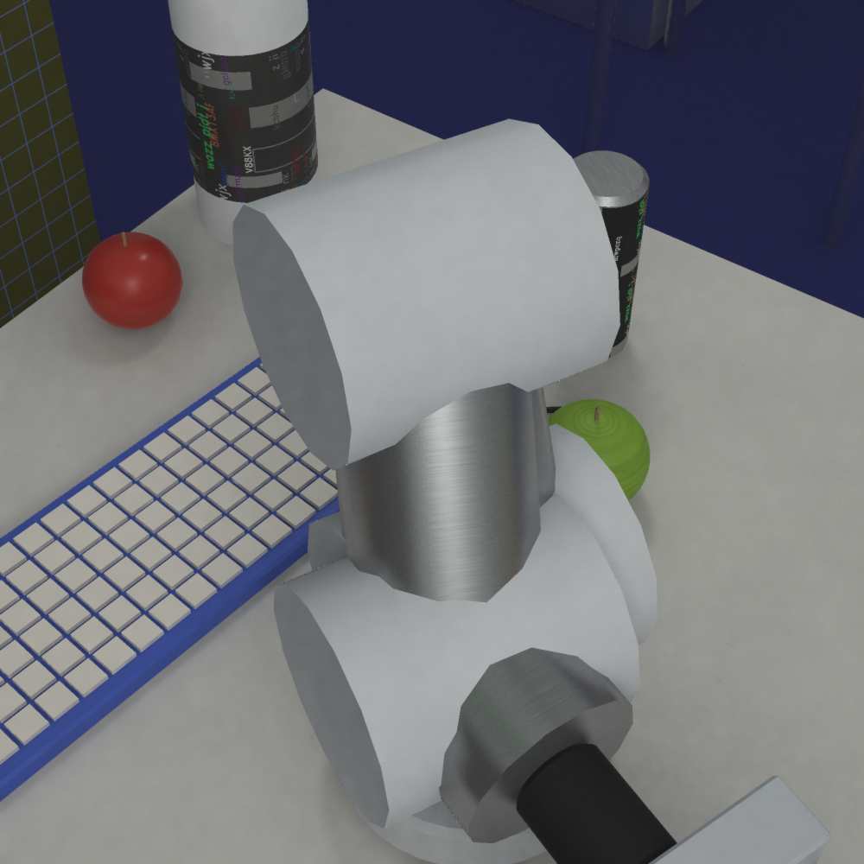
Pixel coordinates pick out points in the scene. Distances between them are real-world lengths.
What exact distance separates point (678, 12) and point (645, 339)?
1.596m

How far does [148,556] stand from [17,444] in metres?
0.140

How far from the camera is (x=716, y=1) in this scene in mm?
2569

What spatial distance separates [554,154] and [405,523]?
6.05 inches

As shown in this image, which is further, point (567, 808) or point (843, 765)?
point (843, 765)

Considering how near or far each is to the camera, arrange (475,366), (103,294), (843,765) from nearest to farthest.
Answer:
(475,366) < (843,765) < (103,294)

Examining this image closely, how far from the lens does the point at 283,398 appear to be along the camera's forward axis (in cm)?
60.1

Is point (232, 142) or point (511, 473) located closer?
point (511, 473)

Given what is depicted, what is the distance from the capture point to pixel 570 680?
564 millimetres

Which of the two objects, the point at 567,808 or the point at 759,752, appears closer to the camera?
the point at 567,808

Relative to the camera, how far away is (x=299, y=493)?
0.842 metres

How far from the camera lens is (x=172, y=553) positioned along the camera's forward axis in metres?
0.812

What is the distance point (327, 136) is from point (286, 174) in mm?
139

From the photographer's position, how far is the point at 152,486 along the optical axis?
0.841 metres

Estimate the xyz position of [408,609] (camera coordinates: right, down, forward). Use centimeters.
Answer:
(-0.9, 6.9, 56.4)

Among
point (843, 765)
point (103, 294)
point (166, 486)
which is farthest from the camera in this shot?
point (103, 294)

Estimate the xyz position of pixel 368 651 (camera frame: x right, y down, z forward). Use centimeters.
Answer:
(-2.4, 8.4, 55.3)

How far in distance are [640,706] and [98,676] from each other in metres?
0.285

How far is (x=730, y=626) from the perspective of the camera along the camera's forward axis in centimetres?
79.6

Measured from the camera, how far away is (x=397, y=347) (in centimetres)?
52.2

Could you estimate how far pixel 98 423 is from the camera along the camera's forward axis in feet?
2.948

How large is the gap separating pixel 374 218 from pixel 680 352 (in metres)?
0.455

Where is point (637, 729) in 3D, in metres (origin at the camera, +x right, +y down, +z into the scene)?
(0.107, 0.155, 0.751)
